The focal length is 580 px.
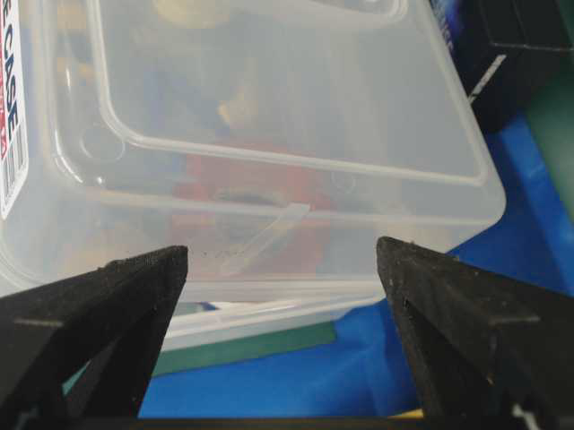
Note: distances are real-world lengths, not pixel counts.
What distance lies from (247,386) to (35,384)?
25.3 cm

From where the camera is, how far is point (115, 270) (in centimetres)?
11.7

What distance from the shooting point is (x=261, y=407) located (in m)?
0.320

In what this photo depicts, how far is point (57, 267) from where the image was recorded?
0.691ft

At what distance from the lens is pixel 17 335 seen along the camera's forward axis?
84 mm

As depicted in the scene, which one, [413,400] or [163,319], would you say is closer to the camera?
[163,319]

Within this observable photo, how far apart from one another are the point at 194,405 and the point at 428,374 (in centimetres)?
22.2

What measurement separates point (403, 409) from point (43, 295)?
0.265 m

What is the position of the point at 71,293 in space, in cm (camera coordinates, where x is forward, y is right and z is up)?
(10.2, -3.7, -1.2)

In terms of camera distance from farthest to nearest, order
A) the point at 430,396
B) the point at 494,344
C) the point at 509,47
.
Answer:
1. the point at 509,47
2. the point at 430,396
3. the point at 494,344

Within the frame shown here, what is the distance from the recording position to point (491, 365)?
3.38 inches

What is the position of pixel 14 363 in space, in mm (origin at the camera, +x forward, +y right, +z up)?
(79, -37, -19)

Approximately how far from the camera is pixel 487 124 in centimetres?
37.2

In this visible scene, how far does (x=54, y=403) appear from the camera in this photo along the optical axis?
0.280ft

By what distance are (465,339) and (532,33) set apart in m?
0.256

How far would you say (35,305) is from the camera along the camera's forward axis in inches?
3.75

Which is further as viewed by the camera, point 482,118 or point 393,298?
point 482,118
